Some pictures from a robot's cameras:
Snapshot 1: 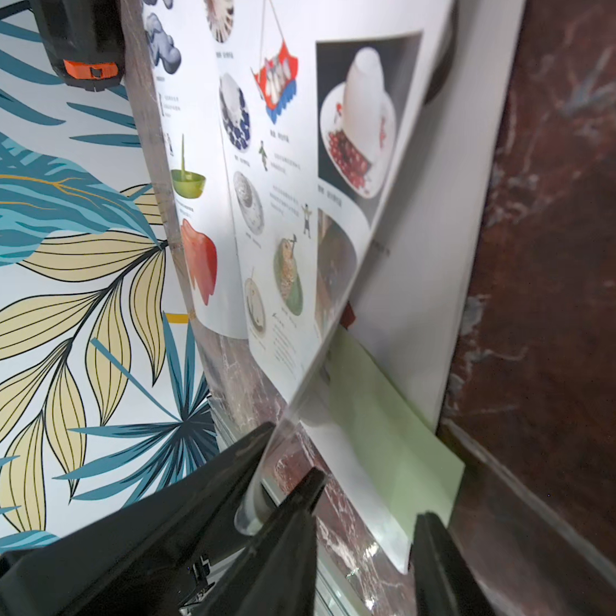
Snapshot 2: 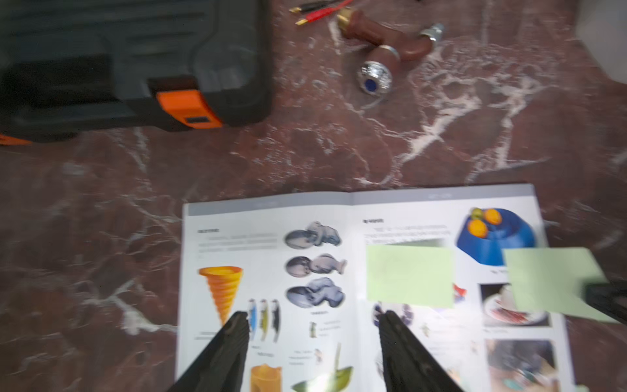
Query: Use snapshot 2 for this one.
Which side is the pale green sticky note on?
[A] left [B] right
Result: [B]
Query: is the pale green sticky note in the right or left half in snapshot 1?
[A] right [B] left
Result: [A]
